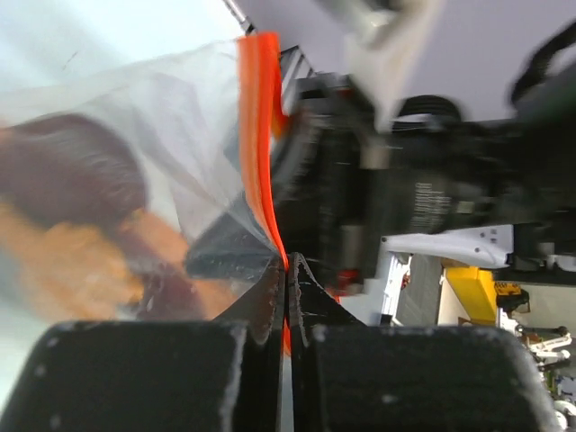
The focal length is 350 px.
How far away from the viewer does the spot at pixel (182, 149) sit?
Answer:
roughly 31.2 centimeters
Measure how far the spot at pixel (289, 74) and the strip at (259, 162) are from each other.
Answer:
roughly 47.3 centimeters
From this vantage point, how far off is the spot at pixel (94, 166)?
Answer:
roughly 28.6 centimeters
how about the strip at (259, 162), is it farther than 30 centimeters from the camera
Answer:
no
